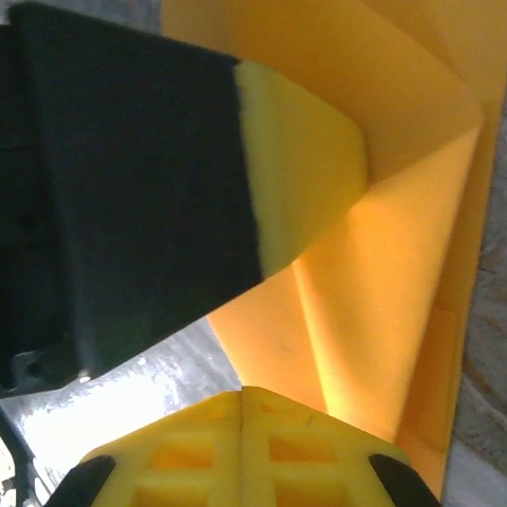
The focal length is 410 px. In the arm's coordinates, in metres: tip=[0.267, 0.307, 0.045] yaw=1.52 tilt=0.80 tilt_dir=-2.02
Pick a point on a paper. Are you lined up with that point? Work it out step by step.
Paper: pixel (394, 264)
Going straight down, the gripper lands at: (312, 368)
Gap right in the picture ≈ 0.022 m
Gap up in the picture ≈ 0.032 m
Picture right, in the arm's axes = (cos(yaw), sin(yaw)) = (cos(1.52), sin(1.52)) = (0.051, 0.999)
Picture up, in the arm's axes = (-sin(yaw), cos(yaw)) = (-0.999, 0.051)
Move = gap right · picture right + gap up · picture up = 0.022 · (0.051, 0.999) + 0.032 · (-0.999, 0.051) = (-0.031, 0.024) m
Goal = tip + move = (0.267, 0.307) + (-0.031, 0.024) = (0.236, 0.331) m
Length of the move = √((-0.031)² + 0.024²) = 0.039 m
Lined up (within 0.02 m)? 0.039 ≥ 0.02, so no
